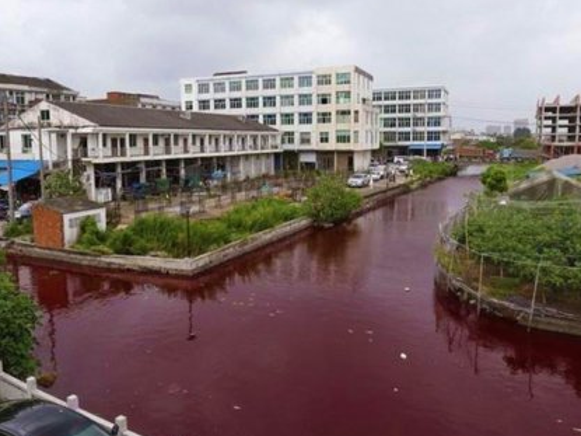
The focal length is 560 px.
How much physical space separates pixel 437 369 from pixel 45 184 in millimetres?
26070

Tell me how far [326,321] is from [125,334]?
626 cm

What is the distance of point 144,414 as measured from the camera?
39.5ft

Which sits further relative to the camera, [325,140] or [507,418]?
[325,140]

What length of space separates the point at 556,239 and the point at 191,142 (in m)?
37.1

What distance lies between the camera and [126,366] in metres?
14.5

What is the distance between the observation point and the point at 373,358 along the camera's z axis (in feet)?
49.8

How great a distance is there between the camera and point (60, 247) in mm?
25827

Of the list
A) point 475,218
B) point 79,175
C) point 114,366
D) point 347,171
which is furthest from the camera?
point 347,171

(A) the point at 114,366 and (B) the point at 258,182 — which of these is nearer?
(A) the point at 114,366

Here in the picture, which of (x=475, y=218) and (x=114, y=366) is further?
(x=475, y=218)

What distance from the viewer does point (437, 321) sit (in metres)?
18.1

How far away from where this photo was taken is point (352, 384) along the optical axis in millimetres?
13570

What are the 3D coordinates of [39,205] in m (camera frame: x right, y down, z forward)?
(-11.74, -0.59, 26.46)

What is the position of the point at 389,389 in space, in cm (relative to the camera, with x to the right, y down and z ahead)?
(235, 404, 1335)

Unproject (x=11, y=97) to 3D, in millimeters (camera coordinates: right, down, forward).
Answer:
(-30624, -13236, 62087)

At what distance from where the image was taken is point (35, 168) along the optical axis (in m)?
36.5

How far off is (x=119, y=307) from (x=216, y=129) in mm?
35831

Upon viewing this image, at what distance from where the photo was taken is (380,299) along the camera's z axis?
20497mm

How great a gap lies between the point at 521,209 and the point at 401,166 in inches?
2082

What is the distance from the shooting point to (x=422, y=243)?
3082 centimetres

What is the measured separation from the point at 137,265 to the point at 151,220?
3.45m

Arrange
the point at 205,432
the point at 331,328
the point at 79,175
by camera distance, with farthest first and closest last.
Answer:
the point at 79,175, the point at 331,328, the point at 205,432
